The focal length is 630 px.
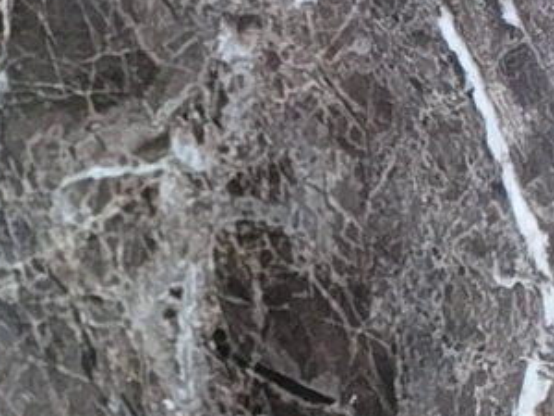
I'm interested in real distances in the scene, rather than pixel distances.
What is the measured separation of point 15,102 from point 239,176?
0.044 meters

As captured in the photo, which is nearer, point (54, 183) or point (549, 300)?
point (54, 183)

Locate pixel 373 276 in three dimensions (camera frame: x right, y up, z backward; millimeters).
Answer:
(19, -13, -125)

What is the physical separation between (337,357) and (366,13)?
76 mm

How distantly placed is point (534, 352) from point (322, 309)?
2.17 inches

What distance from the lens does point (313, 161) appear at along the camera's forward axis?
126 millimetres

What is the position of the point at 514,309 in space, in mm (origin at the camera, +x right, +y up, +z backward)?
(54, -22, -136)

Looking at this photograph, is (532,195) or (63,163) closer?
(63,163)

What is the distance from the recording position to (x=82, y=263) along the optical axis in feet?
0.345

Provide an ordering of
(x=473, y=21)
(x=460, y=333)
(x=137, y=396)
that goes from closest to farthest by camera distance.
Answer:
(x=137, y=396), (x=460, y=333), (x=473, y=21)

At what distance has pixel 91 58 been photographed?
115 mm

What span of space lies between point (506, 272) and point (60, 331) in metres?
0.096

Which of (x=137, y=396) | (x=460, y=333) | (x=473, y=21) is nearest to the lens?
(x=137, y=396)

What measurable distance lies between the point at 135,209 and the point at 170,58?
32 millimetres

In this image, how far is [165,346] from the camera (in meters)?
0.107

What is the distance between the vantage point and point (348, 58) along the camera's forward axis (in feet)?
0.445

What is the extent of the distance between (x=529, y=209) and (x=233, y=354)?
8.0 centimetres

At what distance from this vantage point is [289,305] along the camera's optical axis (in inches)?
4.60

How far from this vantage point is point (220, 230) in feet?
0.379

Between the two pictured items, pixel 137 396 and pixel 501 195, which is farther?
pixel 501 195

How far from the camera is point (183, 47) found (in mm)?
122

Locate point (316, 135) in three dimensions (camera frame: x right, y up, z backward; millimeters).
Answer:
(8, 14, -128)

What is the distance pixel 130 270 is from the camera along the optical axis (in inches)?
4.25
